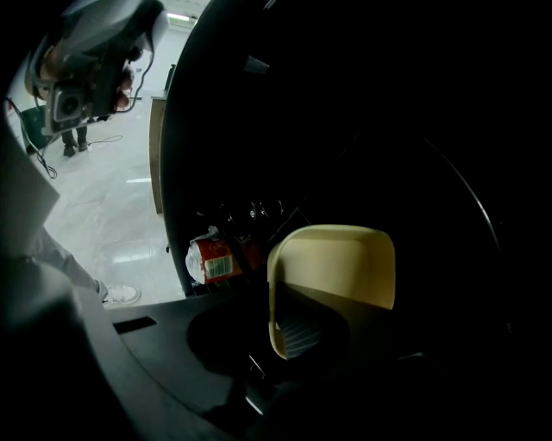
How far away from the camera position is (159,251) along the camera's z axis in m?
0.69

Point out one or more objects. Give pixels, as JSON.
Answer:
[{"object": "red carton", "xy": [211, 261]}, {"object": "cream container", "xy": [336, 263]}]
